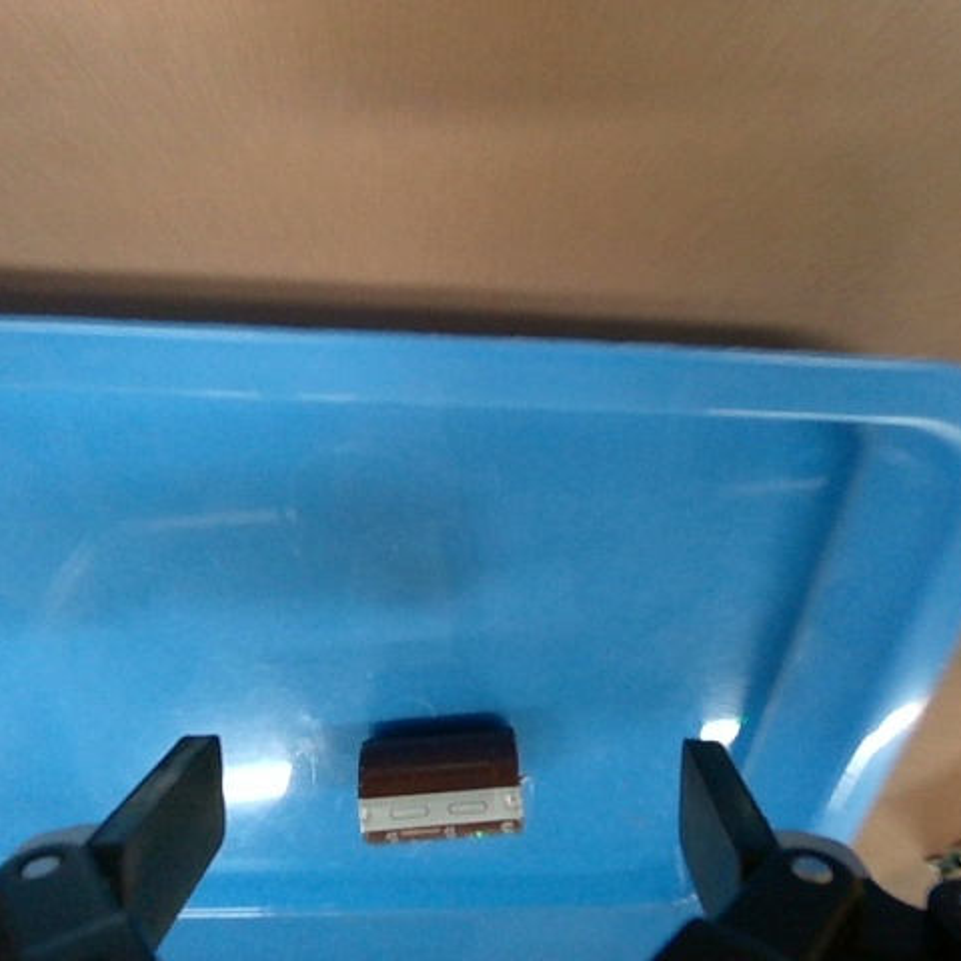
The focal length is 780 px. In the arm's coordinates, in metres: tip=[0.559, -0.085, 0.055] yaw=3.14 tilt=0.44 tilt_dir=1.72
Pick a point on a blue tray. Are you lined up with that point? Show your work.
Blue tray: pixel (137, 535)
Where the gripper would land: (447, 611)
Offset right in the image ≈ -0.076 m
Offset up in the image ≈ 0.031 m
Image right, in the arm's axes = (cos(yaw), sin(yaw)) = (cos(3.14), sin(3.14)) = (-1.000, 0.002)
Image up, in the arm's axes = (-sin(yaw), cos(yaw)) = (-0.002, -1.000)
Move = offset right × image right + offset up × image up = -0.076 × (-1.000, 0.002) + 0.031 × (-0.002, -1.000) = (0.076, -0.031) m
Goal = tip + move = (0.559, -0.085) + (0.076, -0.031) = (0.635, -0.116) m
Distance to move = √(0.076² + (-0.031)²) = 0.082 m
Lined up (within 0.02 m)? 0.082 ≥ 0.02, so no
